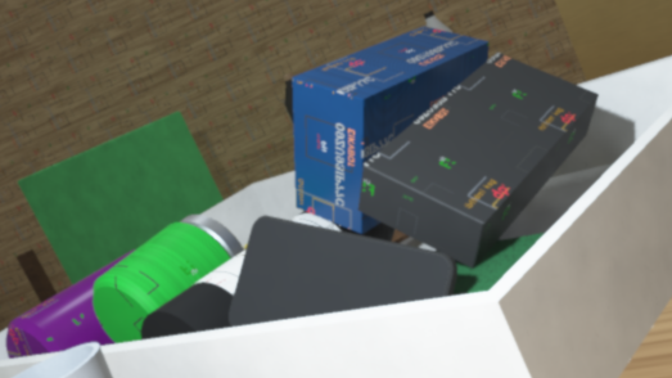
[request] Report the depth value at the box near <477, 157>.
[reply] ~56.3 centimetres
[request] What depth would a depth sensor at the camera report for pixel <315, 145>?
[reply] ~66.1 centimetres
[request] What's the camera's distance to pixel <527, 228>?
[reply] ~67.1 centimetres
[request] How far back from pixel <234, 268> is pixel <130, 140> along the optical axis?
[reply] ~189.2 centimetres
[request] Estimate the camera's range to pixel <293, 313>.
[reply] ~54.7 centimetres
